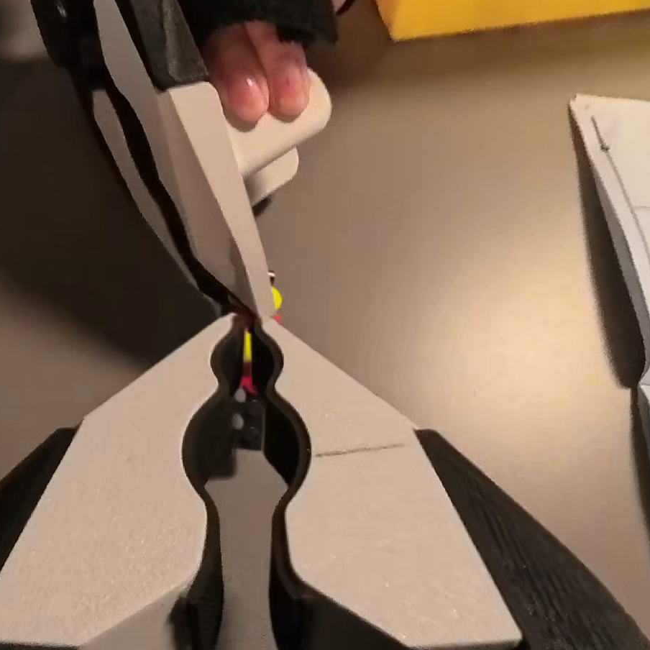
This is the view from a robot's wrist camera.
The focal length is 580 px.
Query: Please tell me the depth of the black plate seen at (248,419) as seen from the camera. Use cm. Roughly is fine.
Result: 18
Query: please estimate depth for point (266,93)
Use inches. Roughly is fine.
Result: 7
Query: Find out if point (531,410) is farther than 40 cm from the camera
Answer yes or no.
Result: No
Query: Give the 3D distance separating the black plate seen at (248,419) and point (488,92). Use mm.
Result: 179
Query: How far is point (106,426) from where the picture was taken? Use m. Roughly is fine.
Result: 0.09
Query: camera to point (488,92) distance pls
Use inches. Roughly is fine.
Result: 11
